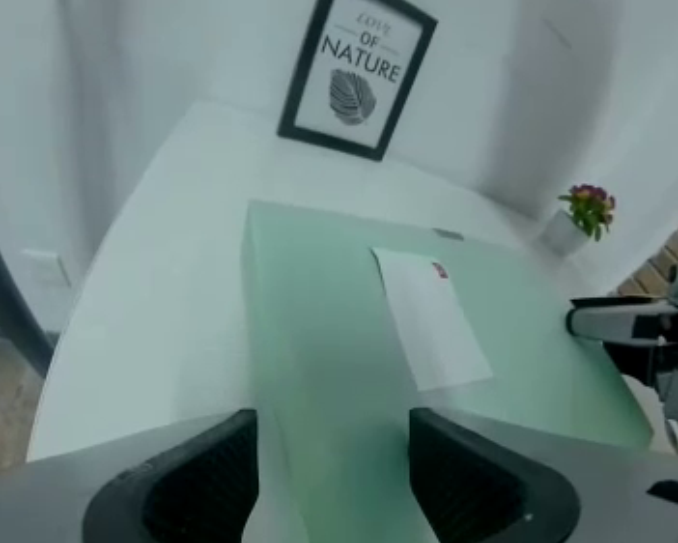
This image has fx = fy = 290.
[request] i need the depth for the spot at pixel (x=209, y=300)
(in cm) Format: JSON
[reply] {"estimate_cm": 16.1}
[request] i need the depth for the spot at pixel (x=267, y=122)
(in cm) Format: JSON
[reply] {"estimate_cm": 34.1}
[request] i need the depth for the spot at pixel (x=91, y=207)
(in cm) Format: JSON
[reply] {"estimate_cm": 38.8}
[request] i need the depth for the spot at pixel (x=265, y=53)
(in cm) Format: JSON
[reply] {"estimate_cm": 29.8}
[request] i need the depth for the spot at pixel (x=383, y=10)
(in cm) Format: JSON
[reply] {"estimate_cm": 26.9}
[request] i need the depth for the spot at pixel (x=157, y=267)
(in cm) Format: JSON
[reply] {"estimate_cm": 15.8}
